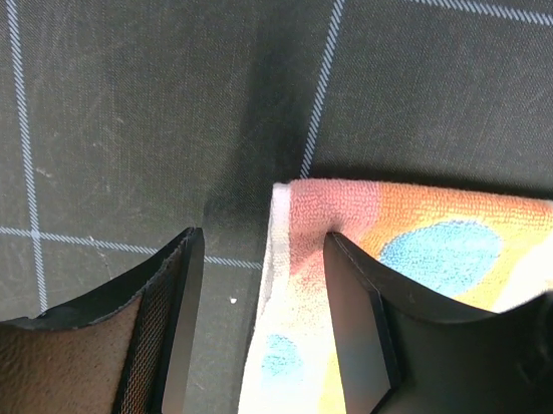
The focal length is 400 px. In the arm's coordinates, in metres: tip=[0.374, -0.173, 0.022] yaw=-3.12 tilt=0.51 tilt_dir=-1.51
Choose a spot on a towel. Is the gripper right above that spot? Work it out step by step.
Towel: at (490, 252)
Where the gripper would land: (263, 241)
Gap right in the picture ≈ 0.089 m
Gap up in the picture ≈ -0.005 m
Picture right, in the arm's axes = (cos(yaw), sin(yaw)) = (cos(-3.12), sin(-3.12)) = (-1.000, -0.022)
Picture up, in the arm's axes = (-sin(yaw), cos(yaw)) = (0.022, -1.000)
Move = gap right * picture right + gap up * picture up = 0.089 * (-1.000, -0.022) + (-0.005) * (0.022, -1.000) = (-0.089, 0.003) m
New position = tip + move = (0.374, -0.173) + (-0.089, 0.003) = (0.285, -0.170) m
Length of the move = sqrt((-0.089)^2 + 0.003^2) = 0.089 m
Lined up (within 0.02 m)? 0.089 >= 0.02, so no
